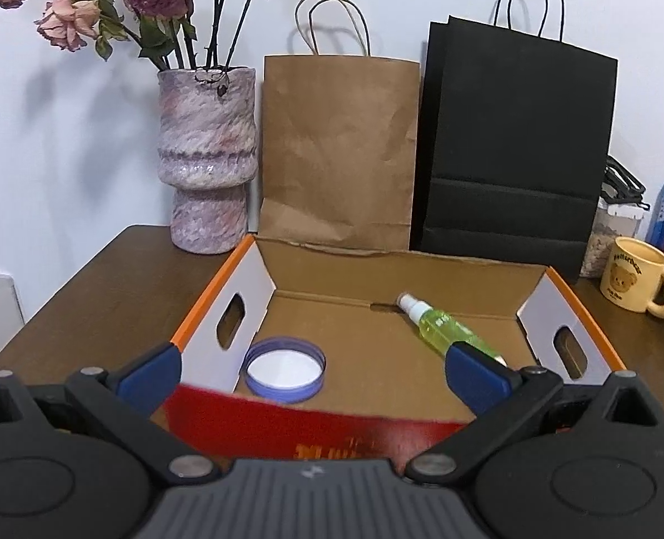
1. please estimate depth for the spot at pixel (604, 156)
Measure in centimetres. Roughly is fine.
roughly 46 centimetres
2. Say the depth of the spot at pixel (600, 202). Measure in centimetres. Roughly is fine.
roughly 49 centimetres
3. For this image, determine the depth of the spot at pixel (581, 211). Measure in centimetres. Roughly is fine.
roughly 49 centimetres
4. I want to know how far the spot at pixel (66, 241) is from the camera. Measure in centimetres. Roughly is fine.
roughly 65 centimetres
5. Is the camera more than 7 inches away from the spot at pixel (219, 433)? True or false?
true
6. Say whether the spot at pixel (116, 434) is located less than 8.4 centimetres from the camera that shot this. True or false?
true
